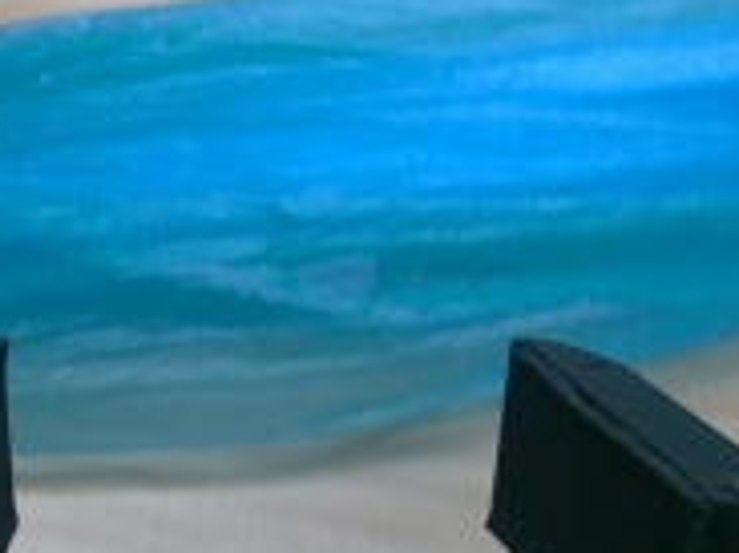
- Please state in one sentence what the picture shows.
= The picture shows a close view of a streaked blue and teal item against a pale beige surface, with black gripper jaws at the lower edges of the frame.
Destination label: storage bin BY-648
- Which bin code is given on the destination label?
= BY-648
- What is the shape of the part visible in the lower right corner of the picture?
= Blocky and angular
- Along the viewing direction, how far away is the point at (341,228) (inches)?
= 7.7
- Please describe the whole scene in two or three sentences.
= A large blue and teal expanse with pale streaks fills most of the view, with a pale beige surface visible along its lower edge and at the upper left. Two black gripper jaws extend into the picture from the bottom, one at the far left edge and a more fully visible one at the lower right. The image is somewhat blurred.
